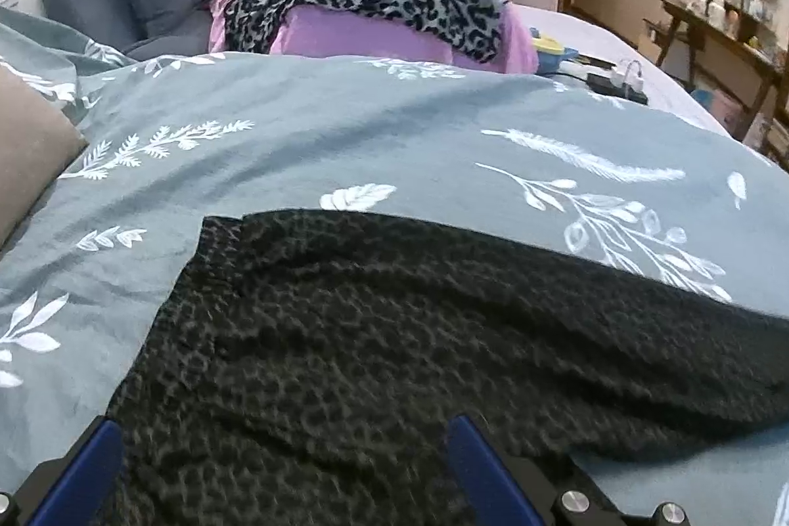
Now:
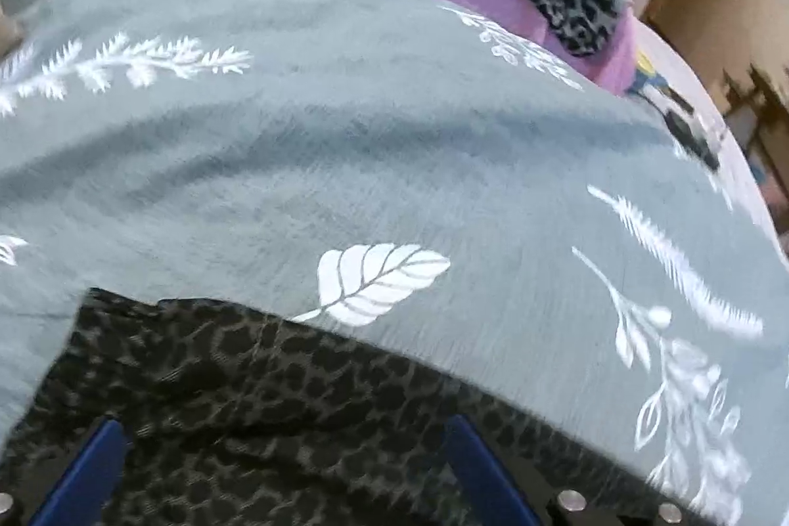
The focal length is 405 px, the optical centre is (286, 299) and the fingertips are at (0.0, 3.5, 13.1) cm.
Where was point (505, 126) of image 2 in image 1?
[409, 114]
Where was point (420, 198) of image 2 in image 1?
[367, 163]
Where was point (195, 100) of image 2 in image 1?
[228, 144]
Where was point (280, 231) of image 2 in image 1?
[295, 193]
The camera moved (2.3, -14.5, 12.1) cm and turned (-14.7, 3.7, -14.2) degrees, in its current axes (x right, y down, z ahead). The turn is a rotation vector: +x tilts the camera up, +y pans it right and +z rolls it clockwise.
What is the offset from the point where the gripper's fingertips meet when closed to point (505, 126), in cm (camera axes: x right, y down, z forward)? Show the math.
Same point in image 1: (409, 114)
Lens distortion: noticeable, but triangulation still works here
With the camera's turn undone = (409, 114) rotated by (14.7, -3.7, 14.2) degrees = (459, 17)
Parallax in y = 17 - 126 = -109 px
Pixels from centre = 17 - 299 = -282 px
Depth = (focal length * move down - pixels from centre * move ahead) / parallax = (405 * (-14.5) - (-282) * 12.1) / (-109) = (-5872.5 - (-3412.2)) / (-109) = -2460.3 / (-109) = 22.6 cm
Right of the camera: about 14.8 cm
Down from the camera: about -11.7 cm
From the fingertips = (right, down, depth) - fingertips = (14.8, -11.7, 22.6) - (0.0, 3.5, 13.1) = (14.8, -15.2, 9.5) cm
Between the fingers? no
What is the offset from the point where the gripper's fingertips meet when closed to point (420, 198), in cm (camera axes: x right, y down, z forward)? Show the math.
Same point in image 1: (367, 163)
Lens distortion: small
With the camera's turn undone = (367, 163) rotated by (14.7, -3.7, 14.2) degrees = (396, 63)
Parallax in y = 63 - 198 = -135 px
Pixels from centre = 63 - 299 = -236 px
Depth = (focal length * move down - pixels from centre * move ahead) / parallax = (405 * (-14.5) - (-236) * 12.1) / (-135) = (-5872.5 - (-2855.6)) / (-135) = -3016.9 / (-135) = 22.3 cm
Right of the camera: about 7.9 cm
Down from the camera: about -5.9 cm
From the fingertips = (right, down, depth) - fingertips = (7.9, -5.9, 22.3) - (0.0, 3.5, 13.1) = (7.9, -9.4, 9.2) cm
Between the fingers? no
